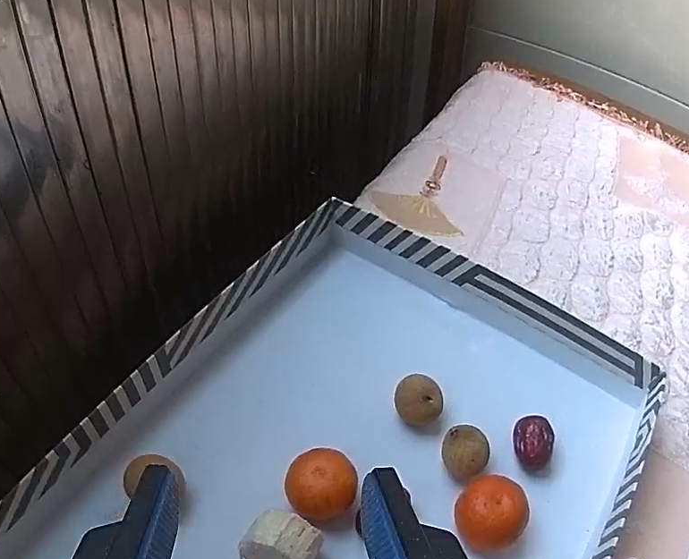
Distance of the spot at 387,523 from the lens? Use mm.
95

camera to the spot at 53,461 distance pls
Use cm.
20.6

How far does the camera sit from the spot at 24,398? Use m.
0.303

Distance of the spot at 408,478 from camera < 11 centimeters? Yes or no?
No

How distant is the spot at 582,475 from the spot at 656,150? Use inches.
16.1

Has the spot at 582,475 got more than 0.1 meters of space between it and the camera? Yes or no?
Yes

